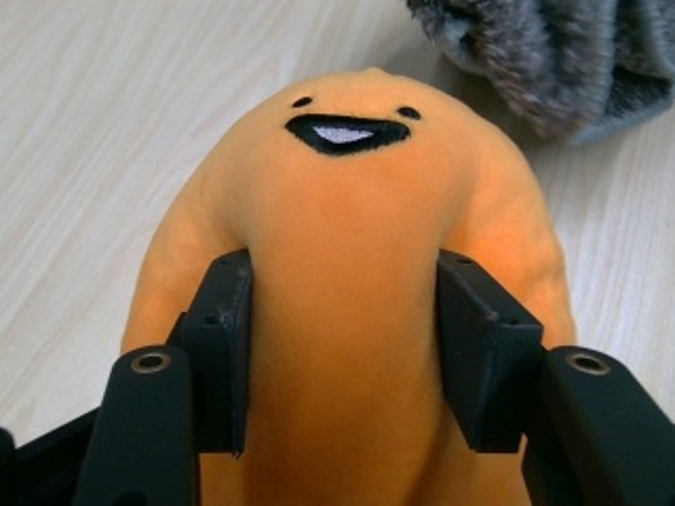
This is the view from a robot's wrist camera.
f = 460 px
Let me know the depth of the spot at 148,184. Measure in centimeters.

approx. 22.3 centimeters

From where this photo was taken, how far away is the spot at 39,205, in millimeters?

approx. 221 millimeters

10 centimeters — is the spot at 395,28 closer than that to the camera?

no

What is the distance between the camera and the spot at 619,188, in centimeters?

approx. 21.1 centimeters

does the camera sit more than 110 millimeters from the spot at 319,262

no

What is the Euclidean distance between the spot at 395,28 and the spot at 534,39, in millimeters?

approx. 111 millimeters

